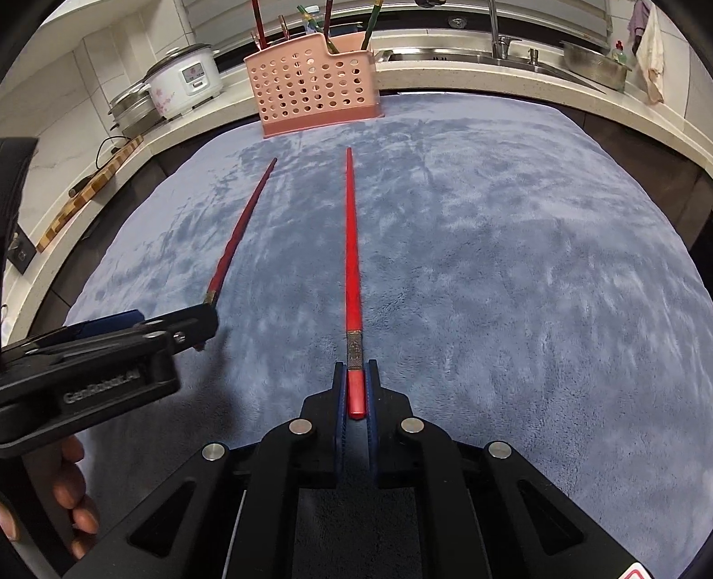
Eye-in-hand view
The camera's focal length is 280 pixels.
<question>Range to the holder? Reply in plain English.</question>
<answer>12.2 inches from the camera.</answer>
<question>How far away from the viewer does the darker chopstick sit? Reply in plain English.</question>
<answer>Roughly 8.4 inches from the viewpoint.</answer>
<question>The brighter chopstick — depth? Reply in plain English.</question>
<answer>About 6.6 inches from the camera.</answer>
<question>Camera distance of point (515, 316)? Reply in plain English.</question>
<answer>It's roughly 4.8 inches from the lens.</answer>
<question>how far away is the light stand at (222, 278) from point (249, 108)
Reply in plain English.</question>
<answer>No light stand in view, so I can't say.</answer>
